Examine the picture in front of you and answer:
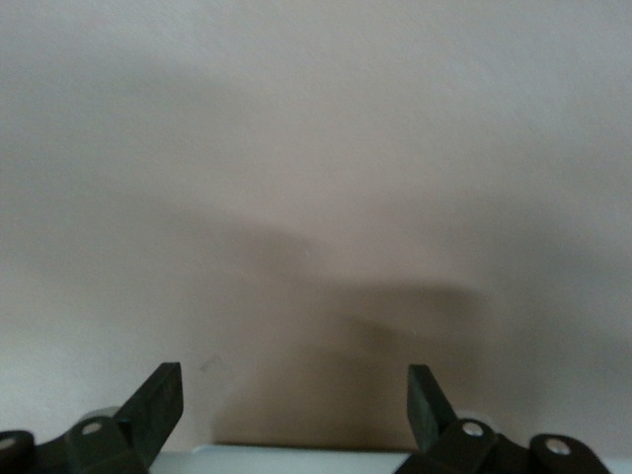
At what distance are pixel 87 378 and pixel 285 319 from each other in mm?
173

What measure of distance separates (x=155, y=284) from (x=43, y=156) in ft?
0.36

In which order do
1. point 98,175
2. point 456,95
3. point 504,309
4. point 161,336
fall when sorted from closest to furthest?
point 456,95 → point 98,175 → point 504,309 → point 161,336

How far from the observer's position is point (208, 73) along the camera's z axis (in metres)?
0.22

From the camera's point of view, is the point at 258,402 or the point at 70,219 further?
the point at 258,402

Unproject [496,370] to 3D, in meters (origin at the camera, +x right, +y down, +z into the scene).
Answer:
(0.133, 0.098, 0.286)

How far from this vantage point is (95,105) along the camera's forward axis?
232mm

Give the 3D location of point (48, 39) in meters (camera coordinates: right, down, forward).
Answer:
(-0.157, -0.117, 0.221)

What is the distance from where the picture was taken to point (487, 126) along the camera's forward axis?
22.6 centimetres

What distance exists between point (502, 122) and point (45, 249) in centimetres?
31.3

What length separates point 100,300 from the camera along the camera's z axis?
280 millimetres

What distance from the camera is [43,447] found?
0.10 meters

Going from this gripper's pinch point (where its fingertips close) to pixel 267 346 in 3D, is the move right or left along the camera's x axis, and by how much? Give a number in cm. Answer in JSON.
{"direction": "left", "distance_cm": 2.9}

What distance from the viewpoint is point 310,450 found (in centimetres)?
31.5

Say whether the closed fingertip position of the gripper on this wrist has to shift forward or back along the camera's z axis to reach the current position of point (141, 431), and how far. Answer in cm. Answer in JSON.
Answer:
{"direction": "back", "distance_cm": 4.7}

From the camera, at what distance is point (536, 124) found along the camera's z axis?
0.22m

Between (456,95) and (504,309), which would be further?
(504,309)

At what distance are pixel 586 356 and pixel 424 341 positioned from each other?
4.72 inches

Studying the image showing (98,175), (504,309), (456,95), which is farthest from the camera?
(504,309)

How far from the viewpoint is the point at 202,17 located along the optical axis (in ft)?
0.70

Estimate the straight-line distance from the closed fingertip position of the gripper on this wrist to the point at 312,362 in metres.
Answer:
0.13

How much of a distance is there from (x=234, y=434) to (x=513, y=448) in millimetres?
269

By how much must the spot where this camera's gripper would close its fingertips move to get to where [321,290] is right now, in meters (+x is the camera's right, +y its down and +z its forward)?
(0.012, -0.027, 0.105)

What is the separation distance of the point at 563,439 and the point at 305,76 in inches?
8.05

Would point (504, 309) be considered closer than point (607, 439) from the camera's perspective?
Yes

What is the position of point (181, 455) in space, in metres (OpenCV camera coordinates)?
(-0.120, 0.186, 0.330)

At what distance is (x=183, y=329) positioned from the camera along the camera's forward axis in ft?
0.94
